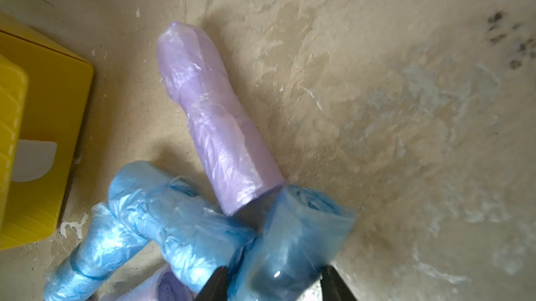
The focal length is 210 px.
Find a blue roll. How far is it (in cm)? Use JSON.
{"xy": [285, 250], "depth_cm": 9.2}
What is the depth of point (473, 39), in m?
0.094
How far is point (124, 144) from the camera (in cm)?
19.1
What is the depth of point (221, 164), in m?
0.110
